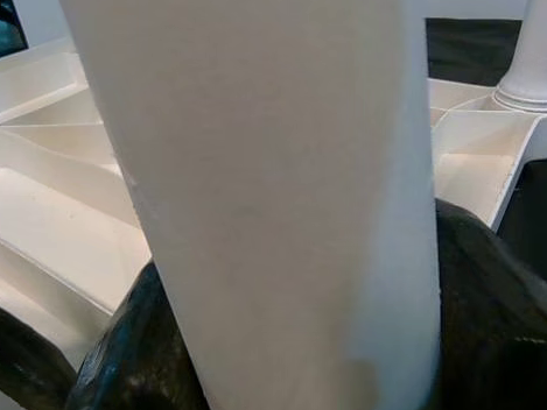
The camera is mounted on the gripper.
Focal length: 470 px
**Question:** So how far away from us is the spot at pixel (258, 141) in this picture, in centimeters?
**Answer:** ~5.0 cm

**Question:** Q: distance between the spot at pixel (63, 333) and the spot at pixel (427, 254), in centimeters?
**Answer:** ~22.3 cm

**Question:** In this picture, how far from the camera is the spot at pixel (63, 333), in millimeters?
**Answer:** ~236 mm

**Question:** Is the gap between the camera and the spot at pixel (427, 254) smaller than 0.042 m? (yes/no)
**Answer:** no

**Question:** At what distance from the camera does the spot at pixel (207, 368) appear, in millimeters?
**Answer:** ~63 mm

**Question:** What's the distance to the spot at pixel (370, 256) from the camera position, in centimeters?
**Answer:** ~5.5 cm

